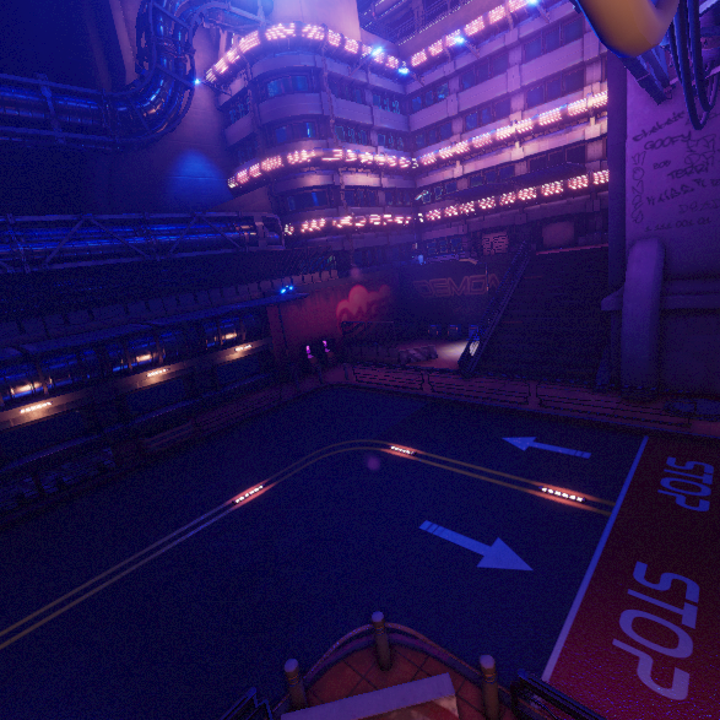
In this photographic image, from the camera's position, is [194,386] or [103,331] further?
[194,386]

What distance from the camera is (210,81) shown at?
30358mm

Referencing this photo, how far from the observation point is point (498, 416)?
54.4 ft

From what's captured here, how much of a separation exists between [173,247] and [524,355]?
18.8 metres

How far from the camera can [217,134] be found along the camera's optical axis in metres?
31.5

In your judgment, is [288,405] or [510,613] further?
[288,405]

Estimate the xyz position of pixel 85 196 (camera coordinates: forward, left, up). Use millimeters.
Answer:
(25494, 17839, 10617)

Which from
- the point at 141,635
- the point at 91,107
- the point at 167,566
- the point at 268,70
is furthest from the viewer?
the point at 268,70

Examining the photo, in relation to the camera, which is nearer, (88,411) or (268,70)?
(88,411)

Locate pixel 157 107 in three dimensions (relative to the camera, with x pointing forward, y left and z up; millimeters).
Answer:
(21980, 11383, 14238)

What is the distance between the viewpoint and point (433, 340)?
31417 millimetres

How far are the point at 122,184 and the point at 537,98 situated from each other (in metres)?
30.1

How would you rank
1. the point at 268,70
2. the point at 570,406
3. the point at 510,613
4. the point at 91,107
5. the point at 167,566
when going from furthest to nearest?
the point at 268,70 → the point at 91,107 → the point at 570,406 → the point at 167,566 → the point at 510,613

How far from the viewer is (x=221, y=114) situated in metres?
31.6

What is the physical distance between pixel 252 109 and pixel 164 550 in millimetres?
28754

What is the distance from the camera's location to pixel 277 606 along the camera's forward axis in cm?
884

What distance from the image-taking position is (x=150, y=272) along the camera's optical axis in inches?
783

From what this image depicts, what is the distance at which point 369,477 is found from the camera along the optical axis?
13433mm

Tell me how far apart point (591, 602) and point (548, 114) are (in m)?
30.2

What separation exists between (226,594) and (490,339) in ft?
60.1

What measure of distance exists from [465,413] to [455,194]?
20260mm

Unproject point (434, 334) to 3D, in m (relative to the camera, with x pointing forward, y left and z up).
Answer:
(31.72, -6.07, 2.11)

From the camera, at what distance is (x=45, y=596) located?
10.3 metres
